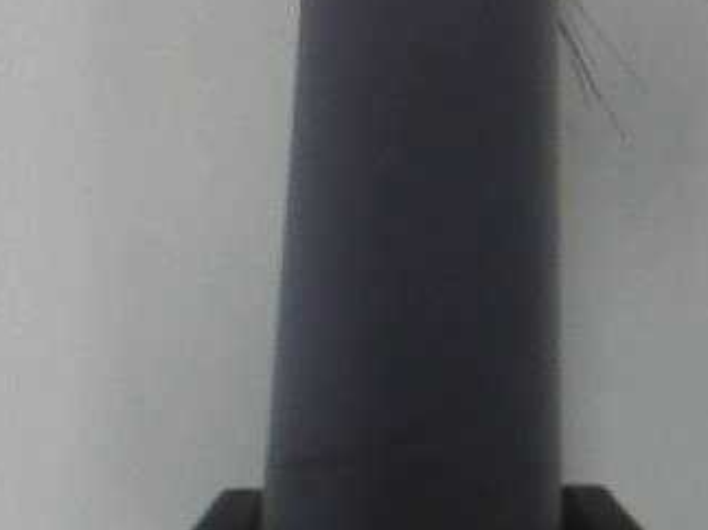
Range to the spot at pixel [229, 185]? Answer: Approx. 22.0 centimeters
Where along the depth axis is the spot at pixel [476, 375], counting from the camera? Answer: Approx. 10.9 centimeters
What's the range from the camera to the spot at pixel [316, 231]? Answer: Approx. 11.7 centimeters
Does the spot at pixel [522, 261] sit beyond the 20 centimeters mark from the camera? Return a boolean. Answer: False
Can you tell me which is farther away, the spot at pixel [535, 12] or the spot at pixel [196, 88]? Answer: The spot at pixel [196, 88]
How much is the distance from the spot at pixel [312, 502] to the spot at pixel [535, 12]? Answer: Approx. 6.0 centimeters
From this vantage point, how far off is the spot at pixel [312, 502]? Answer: Approx. 10.7 centimeters
